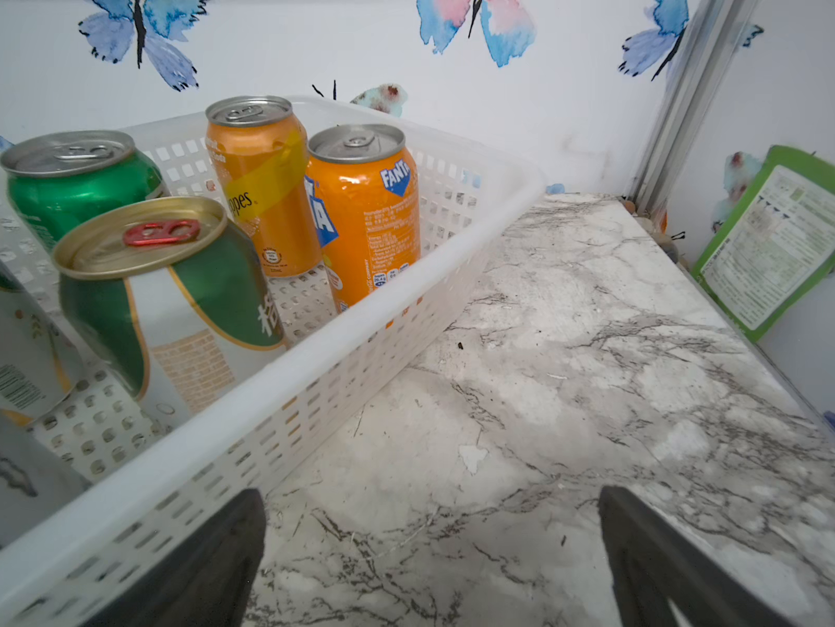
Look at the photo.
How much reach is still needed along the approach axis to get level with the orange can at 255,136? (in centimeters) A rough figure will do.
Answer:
18
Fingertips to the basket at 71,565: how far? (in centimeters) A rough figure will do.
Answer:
8
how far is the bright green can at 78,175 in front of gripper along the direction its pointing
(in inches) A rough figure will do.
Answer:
5
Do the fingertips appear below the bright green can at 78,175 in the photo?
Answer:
Yes
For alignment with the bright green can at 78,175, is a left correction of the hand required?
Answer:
Yes
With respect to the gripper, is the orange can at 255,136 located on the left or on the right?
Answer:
left
